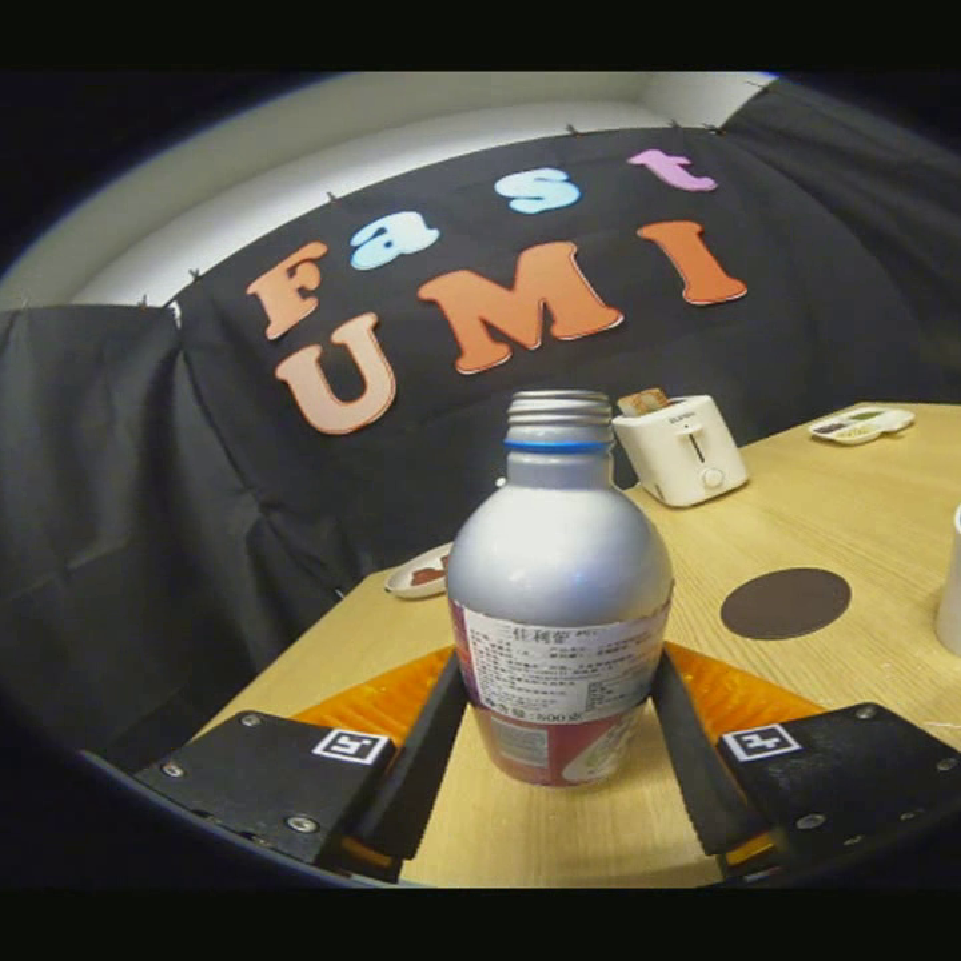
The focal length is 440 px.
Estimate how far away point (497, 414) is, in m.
0.907
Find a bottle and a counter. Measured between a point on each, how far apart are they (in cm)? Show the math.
Bottle: pixel (558, 601), depth ≈ 9.6 cm
Counter: pixel (881, 506), depth ≈ 31.7 cm
Offset in the image plane ≈ 31.0 cm
Depth offset = 31.7 − 9.6 = 22.1 cm
Distance = √(offset in the image plane² + depth offset²) = √(31.0² + 22.1²) = 38.1 cm
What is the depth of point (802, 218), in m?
0.690
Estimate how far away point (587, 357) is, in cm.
85.9
